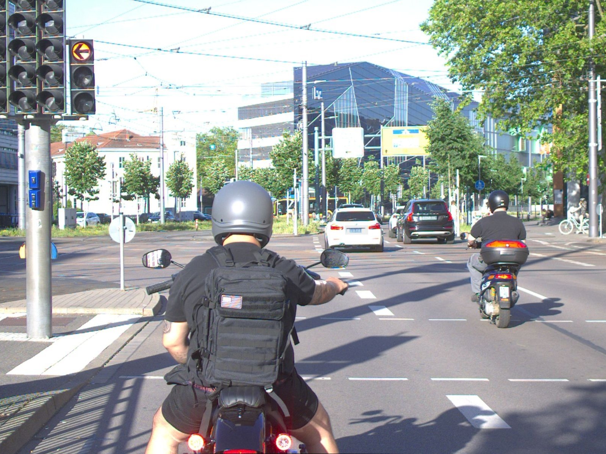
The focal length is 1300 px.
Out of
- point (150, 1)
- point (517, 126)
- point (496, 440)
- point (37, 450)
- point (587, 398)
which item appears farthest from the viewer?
point (517, 126)

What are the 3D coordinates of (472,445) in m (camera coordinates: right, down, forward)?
(1.08, 1.39, 8.33)

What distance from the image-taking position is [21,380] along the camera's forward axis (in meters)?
10.8

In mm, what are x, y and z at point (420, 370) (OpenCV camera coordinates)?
(1095, 1327, 12074)

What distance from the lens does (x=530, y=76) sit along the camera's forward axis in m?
68.0

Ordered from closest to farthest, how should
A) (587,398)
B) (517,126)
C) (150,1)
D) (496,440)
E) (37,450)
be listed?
(37,450), (496,440), (587,398), (150,1), (517,126)

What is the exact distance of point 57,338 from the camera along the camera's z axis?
1405cm

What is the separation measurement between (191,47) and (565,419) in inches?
964

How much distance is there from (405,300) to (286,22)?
45.6 feet

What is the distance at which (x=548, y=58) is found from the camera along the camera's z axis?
215 ft

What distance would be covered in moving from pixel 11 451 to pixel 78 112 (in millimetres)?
6712

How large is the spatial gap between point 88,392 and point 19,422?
2.02 metres

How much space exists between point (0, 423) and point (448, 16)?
60.5 metres

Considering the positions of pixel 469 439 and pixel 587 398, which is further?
pixel 587 398

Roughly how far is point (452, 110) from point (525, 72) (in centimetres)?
651

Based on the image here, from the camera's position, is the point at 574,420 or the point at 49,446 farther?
the point at 574,420

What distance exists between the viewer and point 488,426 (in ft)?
29.6

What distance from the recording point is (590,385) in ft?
36.4

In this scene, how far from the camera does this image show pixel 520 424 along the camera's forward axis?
9.16 meters

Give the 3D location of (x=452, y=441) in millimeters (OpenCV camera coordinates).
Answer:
(982, 1396, 8524)

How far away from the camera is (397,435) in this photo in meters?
8.67

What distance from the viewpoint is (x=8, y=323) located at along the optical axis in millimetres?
15814
